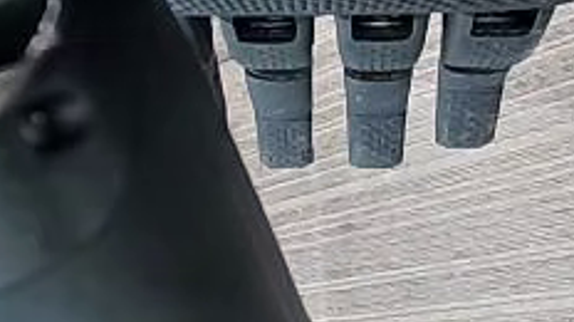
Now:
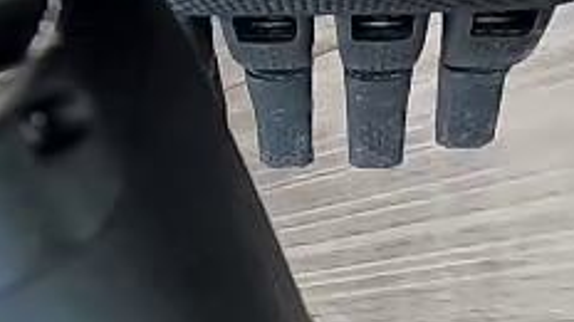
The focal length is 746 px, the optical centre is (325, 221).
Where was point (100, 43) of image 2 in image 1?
on the gripper
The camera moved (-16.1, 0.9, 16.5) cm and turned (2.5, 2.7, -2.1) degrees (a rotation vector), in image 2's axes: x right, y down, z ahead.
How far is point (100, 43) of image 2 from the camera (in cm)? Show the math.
In image 1: it moves with the camera, so can't triangulate
Estimated depth ≈ 5.8 cm
